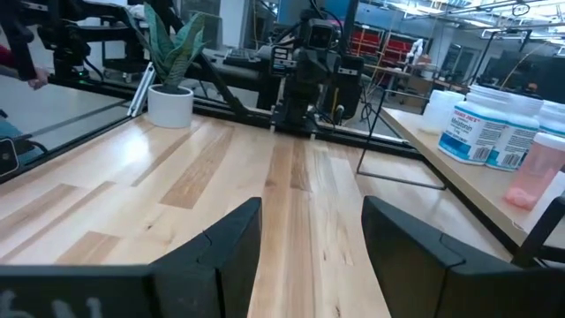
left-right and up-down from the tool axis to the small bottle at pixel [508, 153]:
Right 24.9 centimeters and down 5.2 centimeters
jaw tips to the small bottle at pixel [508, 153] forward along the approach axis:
22.0 centimeters
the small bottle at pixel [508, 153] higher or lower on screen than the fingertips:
Higher
